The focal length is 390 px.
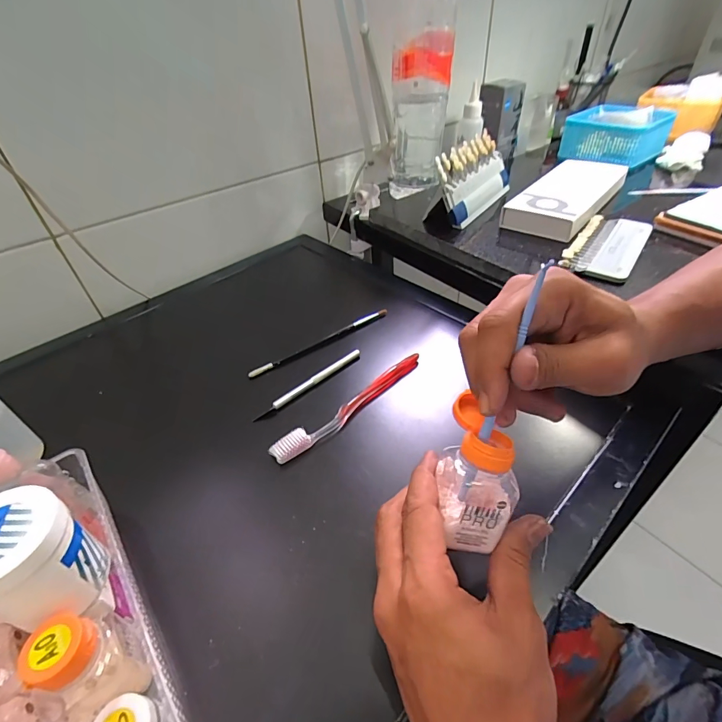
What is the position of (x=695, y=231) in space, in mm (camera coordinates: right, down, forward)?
(383, -148, 452)

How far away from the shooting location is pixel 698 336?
0.923 ft

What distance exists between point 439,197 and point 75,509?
0.505m

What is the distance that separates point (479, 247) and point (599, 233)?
0.464 feet

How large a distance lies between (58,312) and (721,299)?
0.729 meters

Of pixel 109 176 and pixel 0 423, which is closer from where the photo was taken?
pixel 0 423

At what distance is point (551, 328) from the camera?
9.03 inches

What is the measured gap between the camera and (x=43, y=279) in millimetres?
519

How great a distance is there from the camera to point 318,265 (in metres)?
0.636

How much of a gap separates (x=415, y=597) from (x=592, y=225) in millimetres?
477

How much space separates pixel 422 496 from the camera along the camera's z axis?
23.4 cm

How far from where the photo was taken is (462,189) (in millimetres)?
520

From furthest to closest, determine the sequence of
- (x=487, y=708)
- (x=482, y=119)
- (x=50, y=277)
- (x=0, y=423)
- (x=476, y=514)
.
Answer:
(x=482, y=119)
(x=50, y=277)
(x=0, y=423)
(x=476, y=514)
(x=487, y=708)

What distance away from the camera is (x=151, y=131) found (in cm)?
65.4

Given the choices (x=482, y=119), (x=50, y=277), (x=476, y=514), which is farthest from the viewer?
(x=482, y=119)

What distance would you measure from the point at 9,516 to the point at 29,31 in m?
0.649

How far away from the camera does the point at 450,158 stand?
0.498 m

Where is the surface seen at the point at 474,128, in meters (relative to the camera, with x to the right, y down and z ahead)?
(0.196, -0.400, 0.677)

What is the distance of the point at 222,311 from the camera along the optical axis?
605mm

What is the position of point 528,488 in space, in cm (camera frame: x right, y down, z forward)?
(24.7, 18.8, 58.2)

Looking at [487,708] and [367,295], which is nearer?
[487,708]

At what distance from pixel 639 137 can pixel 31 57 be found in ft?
2.887

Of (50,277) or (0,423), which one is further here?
(50,277)
